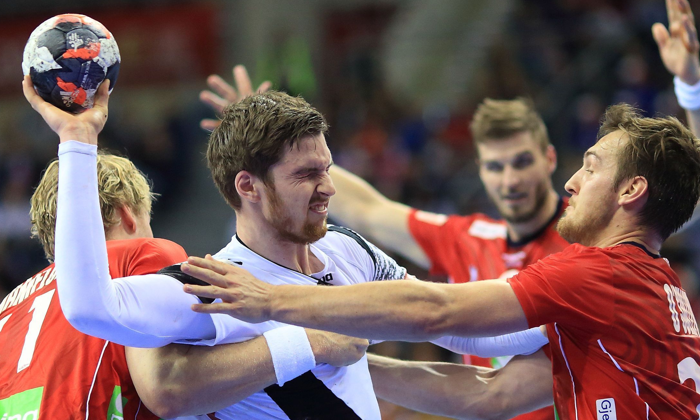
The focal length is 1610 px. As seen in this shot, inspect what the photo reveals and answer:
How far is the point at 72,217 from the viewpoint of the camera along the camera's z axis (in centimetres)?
526

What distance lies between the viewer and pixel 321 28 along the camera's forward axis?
32.5m

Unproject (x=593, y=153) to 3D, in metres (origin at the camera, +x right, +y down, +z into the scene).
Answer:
(1.01, -0.23, 6.67)

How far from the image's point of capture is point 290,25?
30.7 meters

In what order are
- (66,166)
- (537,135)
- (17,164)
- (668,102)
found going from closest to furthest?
(66,166)
(537,135)
(668,102)
(17,164)

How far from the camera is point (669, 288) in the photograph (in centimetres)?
623

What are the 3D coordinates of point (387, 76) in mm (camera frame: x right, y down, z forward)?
(700, -2461, 29822)

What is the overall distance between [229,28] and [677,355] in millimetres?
23694

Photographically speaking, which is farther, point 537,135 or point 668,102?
point 668,102

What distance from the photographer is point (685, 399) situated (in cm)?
604

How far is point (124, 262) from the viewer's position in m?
6.33

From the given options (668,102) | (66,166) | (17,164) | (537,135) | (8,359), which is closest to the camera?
(66,166)

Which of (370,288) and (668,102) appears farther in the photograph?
(668,102)

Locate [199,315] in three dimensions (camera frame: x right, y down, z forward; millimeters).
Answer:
(-530, 372, 5711)

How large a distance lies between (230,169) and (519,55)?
19.6 m

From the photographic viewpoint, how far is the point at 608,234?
644cm

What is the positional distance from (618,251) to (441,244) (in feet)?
16.3

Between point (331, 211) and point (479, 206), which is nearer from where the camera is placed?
point (331, 211)

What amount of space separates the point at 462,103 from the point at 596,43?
144 inches

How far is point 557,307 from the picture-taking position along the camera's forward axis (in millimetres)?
5792

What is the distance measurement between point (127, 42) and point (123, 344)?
76.4ft

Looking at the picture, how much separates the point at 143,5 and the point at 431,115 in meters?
6.14

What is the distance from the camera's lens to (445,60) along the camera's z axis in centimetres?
3000
